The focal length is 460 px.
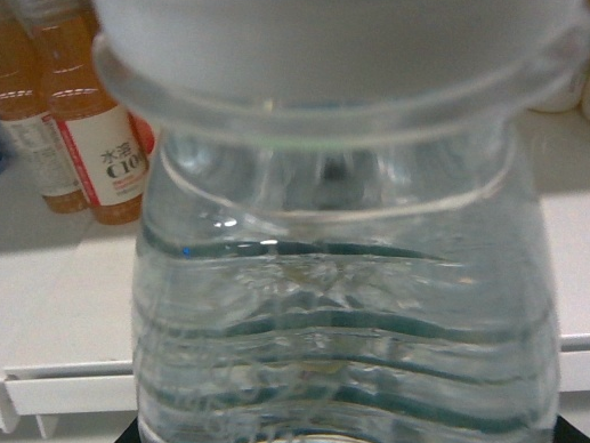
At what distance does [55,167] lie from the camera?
16.48 inches

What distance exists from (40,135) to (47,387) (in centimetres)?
22.4

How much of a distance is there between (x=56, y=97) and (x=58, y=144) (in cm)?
7.6

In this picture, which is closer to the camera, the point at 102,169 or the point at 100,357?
the point at 100,357

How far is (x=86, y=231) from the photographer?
422 millimetres

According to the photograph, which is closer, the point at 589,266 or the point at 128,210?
the point at 589,266

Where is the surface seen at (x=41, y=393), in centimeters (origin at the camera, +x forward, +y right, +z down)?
(29.8, -17.0, 11.5)

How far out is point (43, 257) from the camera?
1.315 feet

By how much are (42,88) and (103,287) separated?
0.546ft

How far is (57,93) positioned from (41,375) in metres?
0.209

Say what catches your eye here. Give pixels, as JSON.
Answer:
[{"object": "clear ribbed water bottle", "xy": [345, 309]}]

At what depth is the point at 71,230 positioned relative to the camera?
428mm

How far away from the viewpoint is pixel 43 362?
0.972ft

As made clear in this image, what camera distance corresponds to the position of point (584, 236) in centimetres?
33.5

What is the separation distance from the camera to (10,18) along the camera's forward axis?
1.180 ft

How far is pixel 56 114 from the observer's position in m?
0.353

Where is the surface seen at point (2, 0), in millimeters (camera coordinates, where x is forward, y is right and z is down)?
(356, -238, -180)

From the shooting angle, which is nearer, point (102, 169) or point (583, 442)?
point (583, 442)
